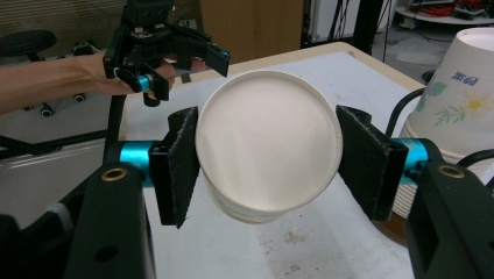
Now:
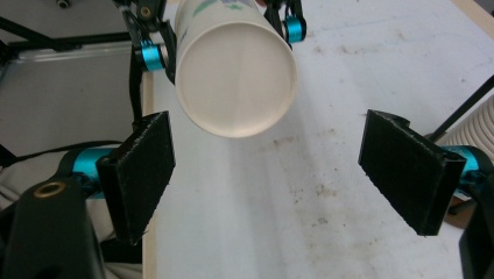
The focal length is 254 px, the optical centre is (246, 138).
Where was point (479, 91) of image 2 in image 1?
[390, 123]
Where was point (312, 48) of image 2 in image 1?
hidden
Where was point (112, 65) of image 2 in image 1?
[91, 161]
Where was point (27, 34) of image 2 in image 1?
[7, 143]
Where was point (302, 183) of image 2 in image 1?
[271, 233]
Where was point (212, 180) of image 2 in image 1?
[183, 245]
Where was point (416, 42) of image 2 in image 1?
[352, 100]
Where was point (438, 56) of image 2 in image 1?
[371, 108]
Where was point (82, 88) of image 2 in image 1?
[58, 188]
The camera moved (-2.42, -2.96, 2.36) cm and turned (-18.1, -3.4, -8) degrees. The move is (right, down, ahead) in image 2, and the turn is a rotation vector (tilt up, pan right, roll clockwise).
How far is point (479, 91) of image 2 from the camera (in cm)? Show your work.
Same point in image 1: (390, 123)
Lens distortion: small
Corrected for the turn = (390, 123) rotated by (18.1, 3.4, 8) degrees = (427, 60)
Parallax in x = 427 - 479 = -52 px
Pixels from centre = 427 - 246 = 181 px
Depth = (focal length · move right - pixels from centre · move ahead) / parallax = (254 · (-2.42) - 181 · 2.36) / (-52) = (-614.68 - 427.16) / (-52) = -1041.84 / (-52) = 20.0 cm
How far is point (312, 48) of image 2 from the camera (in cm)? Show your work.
Same point in image 1: hidden, so can't triangulate
Estimated depth ≈ 37.5 cm
